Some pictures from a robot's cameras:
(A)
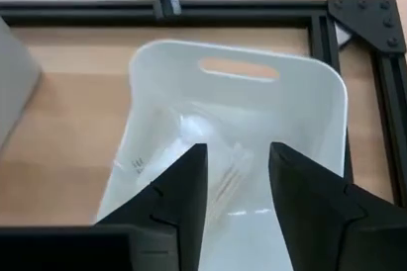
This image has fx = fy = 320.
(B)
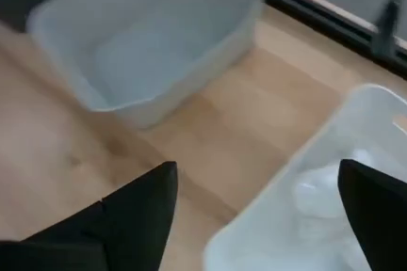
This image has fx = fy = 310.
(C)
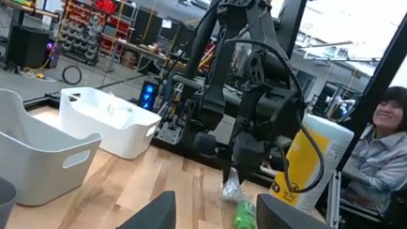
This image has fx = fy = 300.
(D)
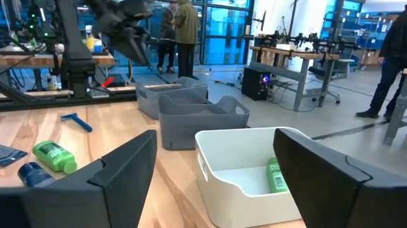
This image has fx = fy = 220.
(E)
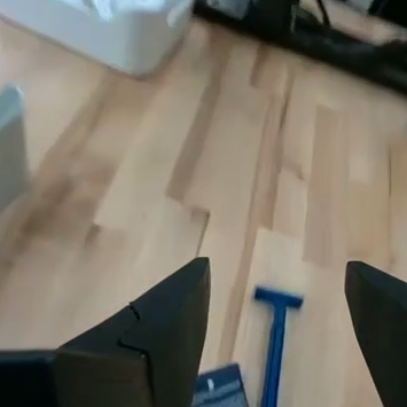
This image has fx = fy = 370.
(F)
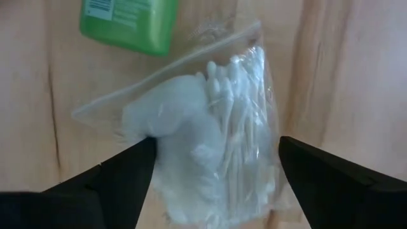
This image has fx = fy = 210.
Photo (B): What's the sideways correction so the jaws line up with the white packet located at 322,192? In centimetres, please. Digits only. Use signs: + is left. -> -6.0
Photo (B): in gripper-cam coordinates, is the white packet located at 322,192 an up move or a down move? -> down
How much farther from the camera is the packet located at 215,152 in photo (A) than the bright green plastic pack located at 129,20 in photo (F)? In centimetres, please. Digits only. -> 17.2
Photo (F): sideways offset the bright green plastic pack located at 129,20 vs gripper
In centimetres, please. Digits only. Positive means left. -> 3.8
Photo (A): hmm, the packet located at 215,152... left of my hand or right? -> left
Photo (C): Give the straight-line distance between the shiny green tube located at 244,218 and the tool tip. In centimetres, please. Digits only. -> 42.7
